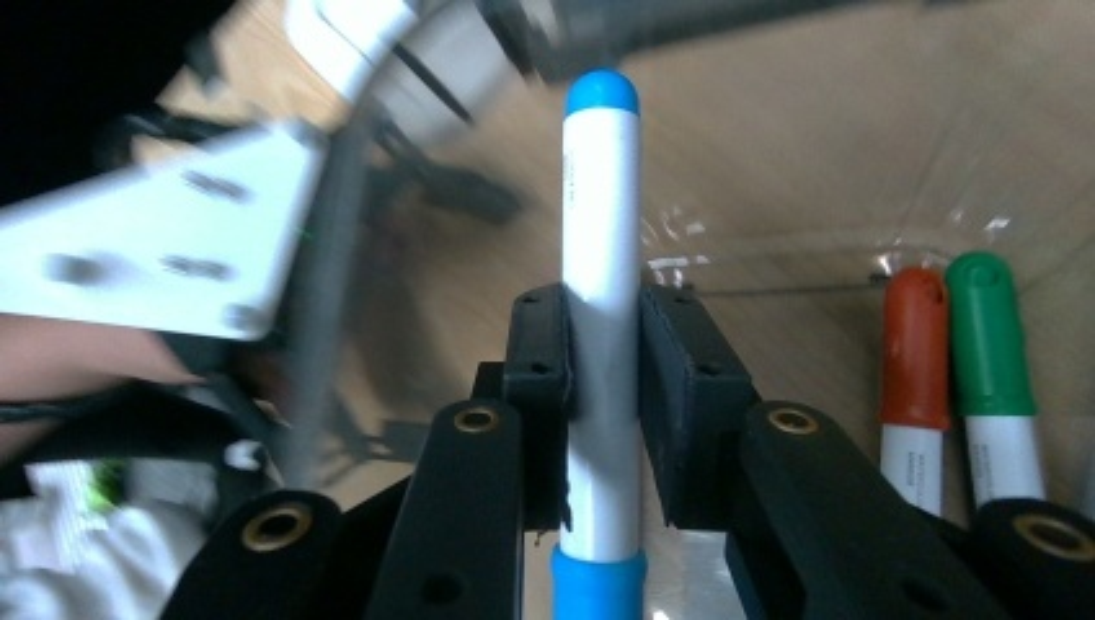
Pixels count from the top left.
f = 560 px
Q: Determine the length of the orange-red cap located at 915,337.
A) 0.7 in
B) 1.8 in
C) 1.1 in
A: B
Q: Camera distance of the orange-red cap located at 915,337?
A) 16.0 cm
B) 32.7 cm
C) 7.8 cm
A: A
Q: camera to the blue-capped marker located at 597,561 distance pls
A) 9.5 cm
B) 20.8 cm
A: A
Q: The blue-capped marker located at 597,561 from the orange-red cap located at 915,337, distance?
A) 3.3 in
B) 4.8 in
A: B
